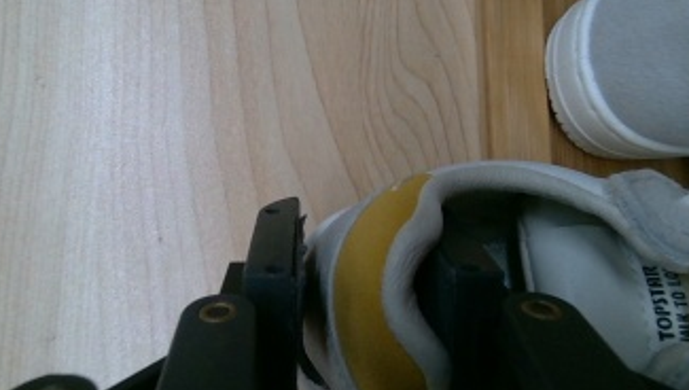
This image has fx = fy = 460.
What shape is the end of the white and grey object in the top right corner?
Rounded
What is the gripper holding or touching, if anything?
The heel of a shoe
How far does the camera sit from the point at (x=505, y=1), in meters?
0.165
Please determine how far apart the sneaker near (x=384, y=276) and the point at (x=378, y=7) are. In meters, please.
0.122
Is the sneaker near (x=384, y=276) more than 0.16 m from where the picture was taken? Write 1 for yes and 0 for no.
0
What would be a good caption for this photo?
A black gripper grasps the back of a white shoe with a yellow heel patch on a wooden surface.
